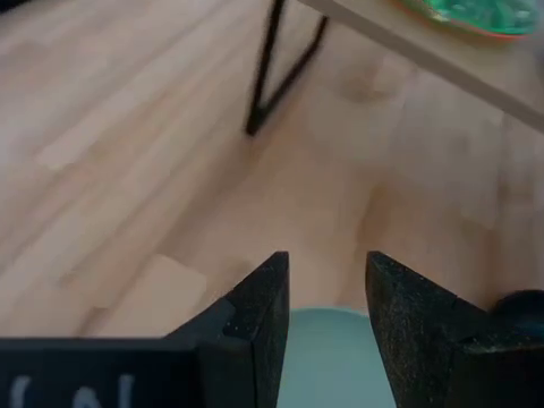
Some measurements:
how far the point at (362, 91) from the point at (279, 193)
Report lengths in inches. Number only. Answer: 7.9
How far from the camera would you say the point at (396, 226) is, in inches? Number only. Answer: 13.4
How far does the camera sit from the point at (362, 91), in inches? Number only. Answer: 17.4
